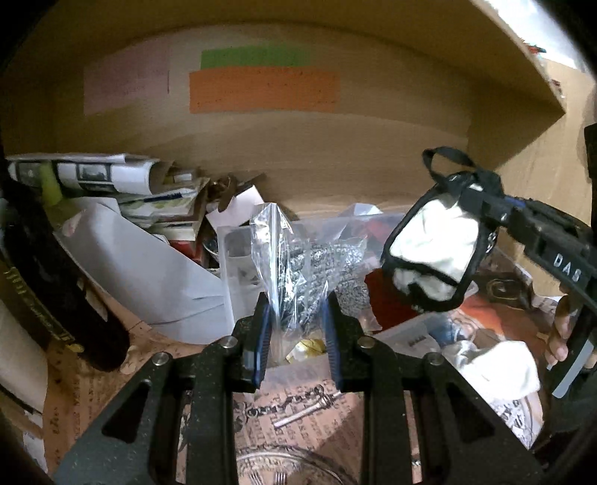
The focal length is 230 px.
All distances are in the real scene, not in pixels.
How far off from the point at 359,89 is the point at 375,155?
114 mm

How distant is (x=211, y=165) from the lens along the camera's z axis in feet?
0.97

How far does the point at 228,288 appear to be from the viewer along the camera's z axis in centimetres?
17.1

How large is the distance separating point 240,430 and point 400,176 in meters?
0.44

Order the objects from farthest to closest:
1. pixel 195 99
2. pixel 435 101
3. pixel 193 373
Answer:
pixel 435 101 → pixel 195 99 → pixel 193 373

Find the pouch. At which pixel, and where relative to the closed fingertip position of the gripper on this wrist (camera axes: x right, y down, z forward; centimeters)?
[433, 246], offset (10.1, -3.1, 2.0)

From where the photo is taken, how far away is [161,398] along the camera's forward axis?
0.148 ft

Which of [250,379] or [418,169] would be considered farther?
[418,169]

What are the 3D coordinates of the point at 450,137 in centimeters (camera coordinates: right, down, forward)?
(30.2, -20.7, 34.8)

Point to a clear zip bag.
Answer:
(295,261)

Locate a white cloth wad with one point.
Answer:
(504, 368)

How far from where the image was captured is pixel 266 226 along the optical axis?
113 mm

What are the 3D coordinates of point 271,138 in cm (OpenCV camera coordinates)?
(-3.7, -14.4, 29.6)

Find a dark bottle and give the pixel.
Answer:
(49, 291)

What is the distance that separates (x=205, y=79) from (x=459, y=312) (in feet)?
1.51

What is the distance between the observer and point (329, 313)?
0.10 m

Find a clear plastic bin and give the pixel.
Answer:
(239, 261)

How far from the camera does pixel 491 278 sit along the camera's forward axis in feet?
1.01

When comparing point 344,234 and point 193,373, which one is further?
point 344,234

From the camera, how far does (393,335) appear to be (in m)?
0.16

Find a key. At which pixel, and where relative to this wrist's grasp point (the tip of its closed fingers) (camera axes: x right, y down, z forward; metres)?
[307,410], offset (0.008, 0.113, 0.031)

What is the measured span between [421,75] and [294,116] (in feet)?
0.77

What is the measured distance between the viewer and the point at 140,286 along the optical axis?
0.19 m
